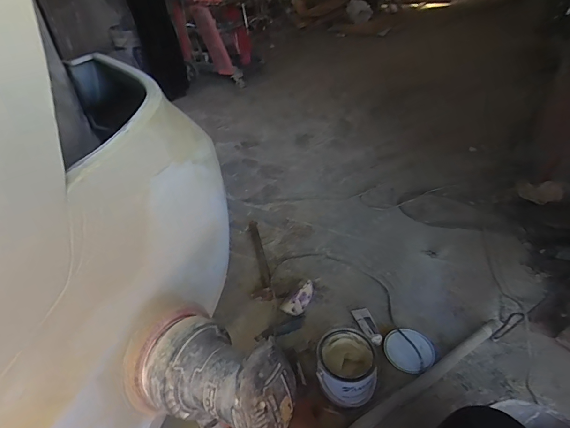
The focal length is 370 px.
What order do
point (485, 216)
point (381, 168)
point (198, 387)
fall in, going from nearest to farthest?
point (198, 387)
point (485, 216)
point (381, 168)

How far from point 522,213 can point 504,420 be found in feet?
3.586

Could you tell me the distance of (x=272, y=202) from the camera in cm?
167.4

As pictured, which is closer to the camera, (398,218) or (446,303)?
(446,303)

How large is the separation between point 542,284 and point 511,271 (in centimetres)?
9.4

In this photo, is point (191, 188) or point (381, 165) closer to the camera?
point (191, 188)

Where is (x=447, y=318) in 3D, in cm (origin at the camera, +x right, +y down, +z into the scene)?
(49.7, 32.1, 111.9)

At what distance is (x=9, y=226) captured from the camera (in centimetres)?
30.2

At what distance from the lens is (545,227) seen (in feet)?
4.265

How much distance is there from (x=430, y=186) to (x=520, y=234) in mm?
499

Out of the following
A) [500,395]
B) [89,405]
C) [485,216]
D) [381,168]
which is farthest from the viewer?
[381,168]

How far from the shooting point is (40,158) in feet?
1.038

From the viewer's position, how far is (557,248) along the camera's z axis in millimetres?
1234

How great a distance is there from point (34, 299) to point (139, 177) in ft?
0.531

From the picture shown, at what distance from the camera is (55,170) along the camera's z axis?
0.329 meters

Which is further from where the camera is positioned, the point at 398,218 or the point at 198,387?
the point at 398,218

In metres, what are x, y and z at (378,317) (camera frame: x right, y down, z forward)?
(0.294, 0.326, 1.148)

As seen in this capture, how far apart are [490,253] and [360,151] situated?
33.95 inches

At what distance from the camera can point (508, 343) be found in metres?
1.060

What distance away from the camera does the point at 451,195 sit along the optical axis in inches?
62.16

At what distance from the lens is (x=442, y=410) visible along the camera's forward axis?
0.922 metres

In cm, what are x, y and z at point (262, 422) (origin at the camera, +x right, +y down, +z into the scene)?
(-2.2, 20.3, 35.6)

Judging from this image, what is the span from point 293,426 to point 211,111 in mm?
2313
